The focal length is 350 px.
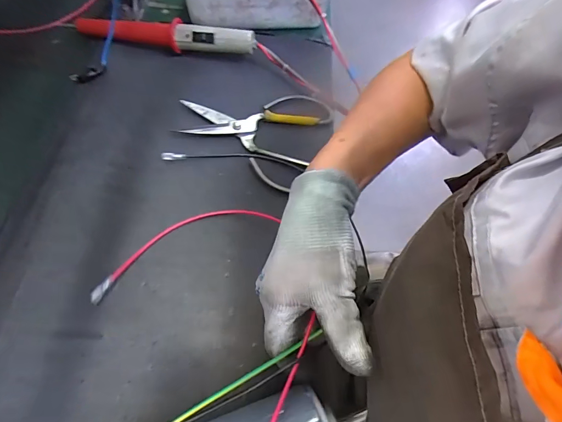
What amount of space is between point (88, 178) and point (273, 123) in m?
0.226

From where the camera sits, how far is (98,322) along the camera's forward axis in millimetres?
317

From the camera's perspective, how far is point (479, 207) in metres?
0.187

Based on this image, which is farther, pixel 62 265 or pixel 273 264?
pixel 62 265

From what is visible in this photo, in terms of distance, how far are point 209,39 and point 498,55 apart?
384mm

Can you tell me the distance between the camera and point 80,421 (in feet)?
0.921

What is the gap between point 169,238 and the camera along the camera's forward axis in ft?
1.183

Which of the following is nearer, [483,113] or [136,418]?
[483,113]

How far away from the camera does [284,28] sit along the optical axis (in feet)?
1.817

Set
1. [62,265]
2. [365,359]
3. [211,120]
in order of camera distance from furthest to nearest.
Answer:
[211,120] → [62,265] → [365,359]

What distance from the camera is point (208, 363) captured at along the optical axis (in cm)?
30.7

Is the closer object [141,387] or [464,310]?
[464,310]

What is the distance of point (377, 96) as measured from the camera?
1.006 feet

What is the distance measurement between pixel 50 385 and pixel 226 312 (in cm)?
15.3

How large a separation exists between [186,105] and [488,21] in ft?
1.095

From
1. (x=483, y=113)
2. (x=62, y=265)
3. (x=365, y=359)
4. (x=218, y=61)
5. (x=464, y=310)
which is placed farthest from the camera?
(x=218, y=61)

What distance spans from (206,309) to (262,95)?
298 mm

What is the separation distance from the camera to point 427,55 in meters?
0.307

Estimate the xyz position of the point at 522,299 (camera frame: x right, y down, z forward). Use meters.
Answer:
(0.117, 0.043, 0.170)

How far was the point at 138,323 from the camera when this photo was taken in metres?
0.318

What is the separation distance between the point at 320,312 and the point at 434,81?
21.2 centimetres

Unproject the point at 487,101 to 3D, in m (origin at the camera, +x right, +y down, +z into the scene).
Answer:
(0.135, -0.072, 0.231)

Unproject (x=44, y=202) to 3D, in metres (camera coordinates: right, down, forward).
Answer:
(-0.249, -0.009, 0.372)
